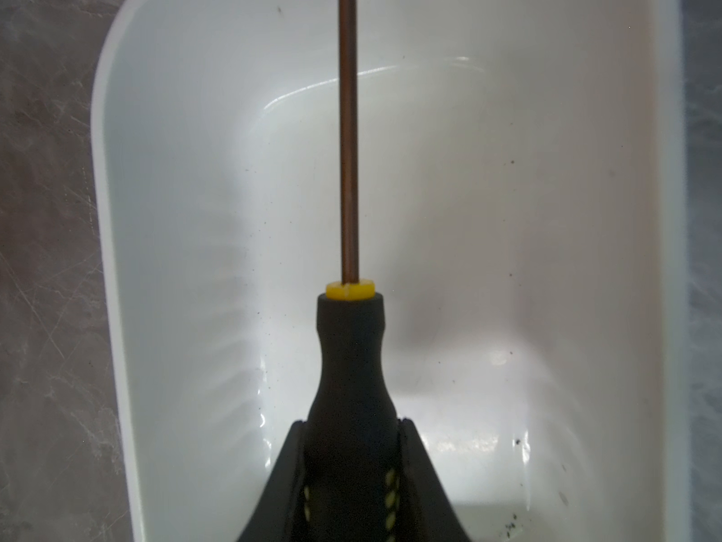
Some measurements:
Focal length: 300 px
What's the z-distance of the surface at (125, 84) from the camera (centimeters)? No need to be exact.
10 centimeters.
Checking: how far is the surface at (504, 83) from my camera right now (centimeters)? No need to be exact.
12 centimeters, roughly.
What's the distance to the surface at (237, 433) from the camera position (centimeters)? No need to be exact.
15 centimeters from the camera.
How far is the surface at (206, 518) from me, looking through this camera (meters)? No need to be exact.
About 0.14 meters from the camera.
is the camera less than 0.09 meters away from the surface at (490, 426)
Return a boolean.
false
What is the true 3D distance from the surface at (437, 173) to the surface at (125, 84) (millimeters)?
Somewhere around 120 millimeters.
